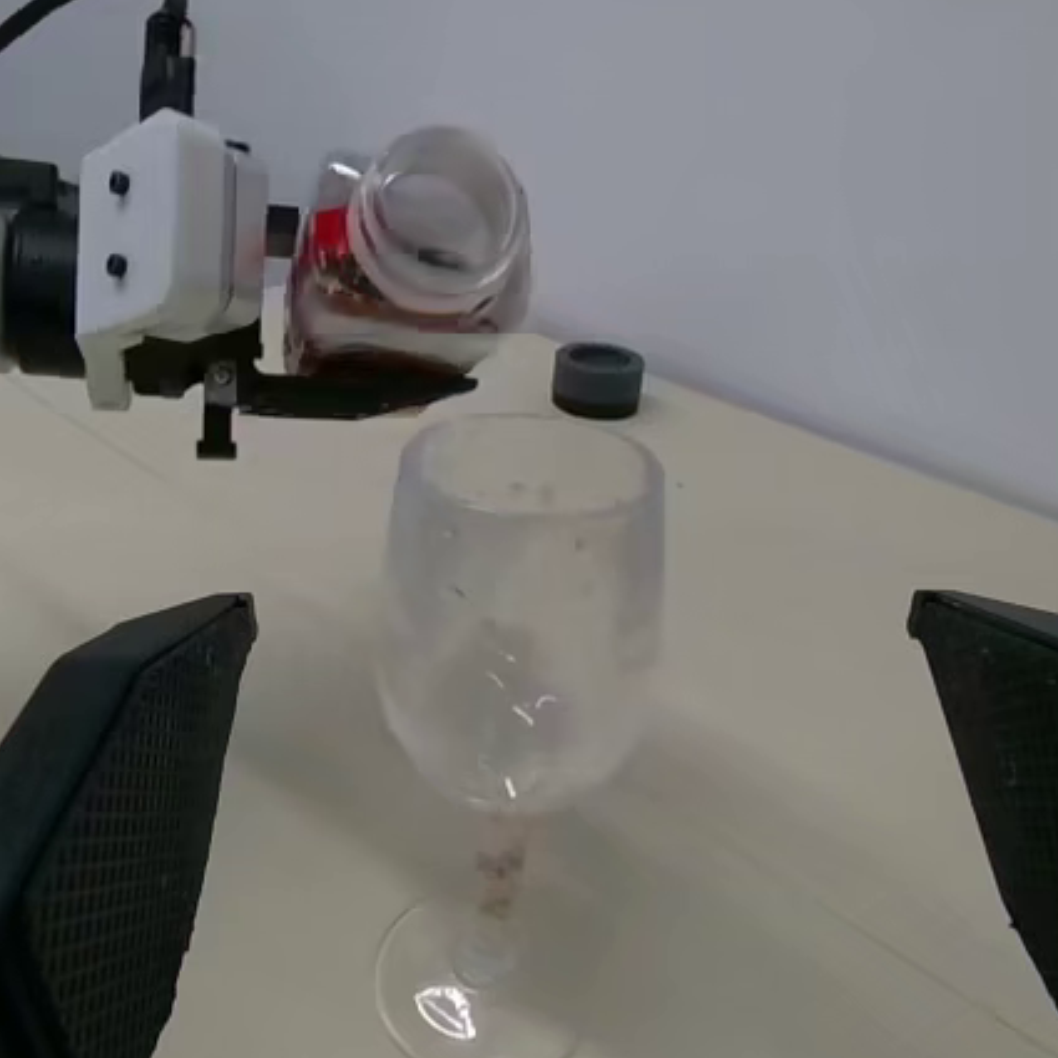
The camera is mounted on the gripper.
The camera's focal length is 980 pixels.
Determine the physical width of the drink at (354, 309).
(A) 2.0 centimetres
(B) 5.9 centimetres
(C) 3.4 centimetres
B
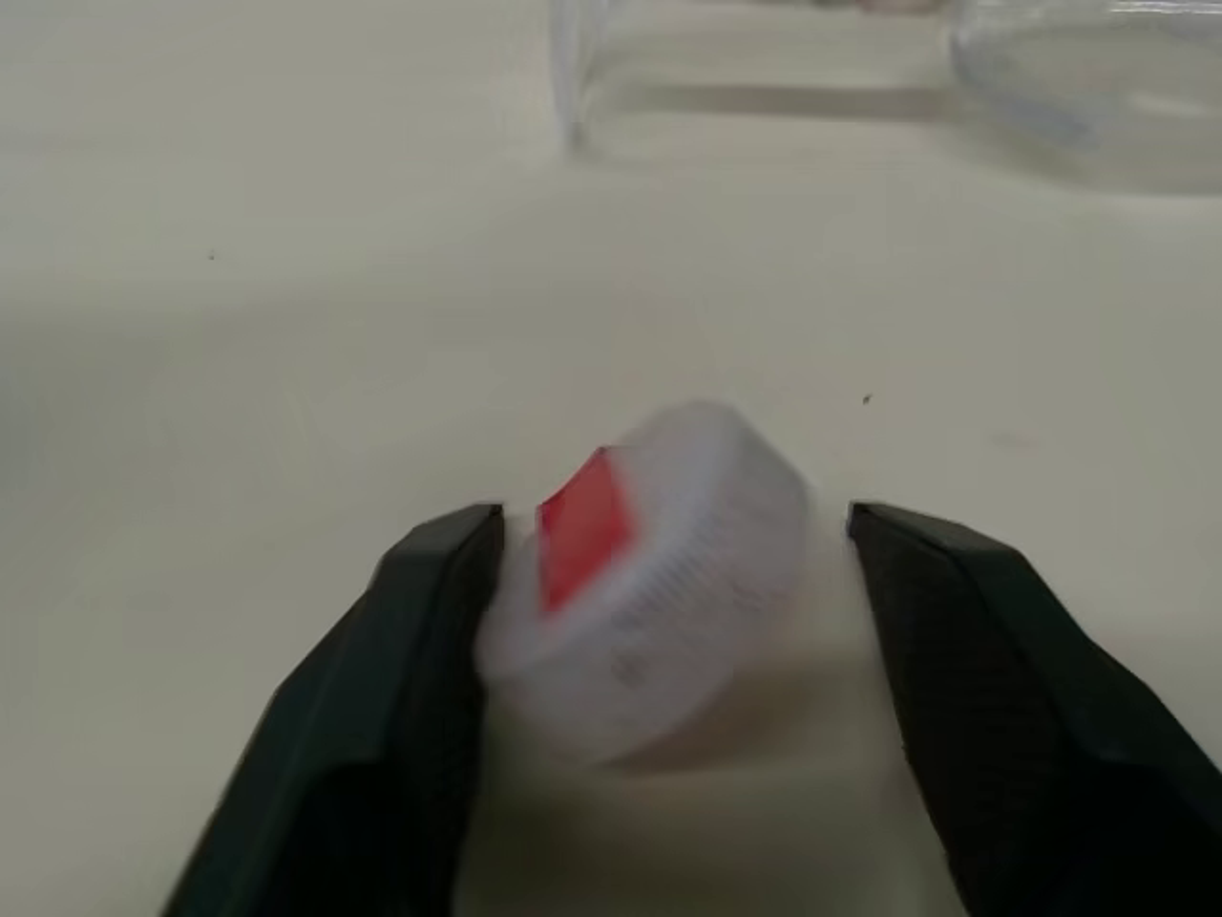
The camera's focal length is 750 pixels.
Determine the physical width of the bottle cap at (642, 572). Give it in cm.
2.7 centimetres
